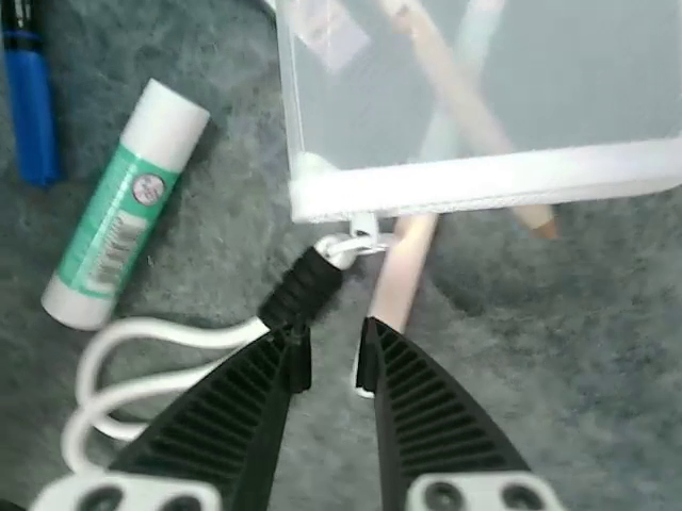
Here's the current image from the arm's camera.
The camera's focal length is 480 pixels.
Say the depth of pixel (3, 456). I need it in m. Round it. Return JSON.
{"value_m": 0.19}
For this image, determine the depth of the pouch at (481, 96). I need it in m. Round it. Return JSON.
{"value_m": 0.16}
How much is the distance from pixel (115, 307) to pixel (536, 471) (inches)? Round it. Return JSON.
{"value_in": 7}
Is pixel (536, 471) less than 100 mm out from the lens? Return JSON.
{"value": false}
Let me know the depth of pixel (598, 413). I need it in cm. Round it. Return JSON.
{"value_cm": 18}
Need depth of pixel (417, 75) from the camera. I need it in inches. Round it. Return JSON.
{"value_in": 6}
